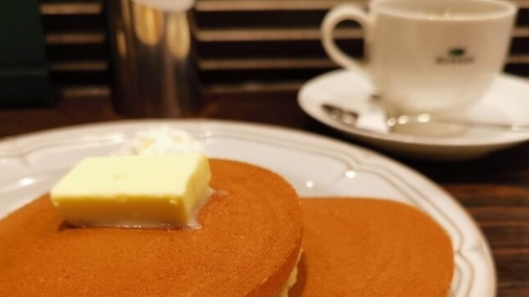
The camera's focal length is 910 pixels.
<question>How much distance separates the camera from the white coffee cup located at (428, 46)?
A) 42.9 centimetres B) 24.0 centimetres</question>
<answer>A</answer>
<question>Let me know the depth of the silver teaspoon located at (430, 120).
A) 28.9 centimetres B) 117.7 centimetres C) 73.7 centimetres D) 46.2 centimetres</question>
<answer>D</answer>
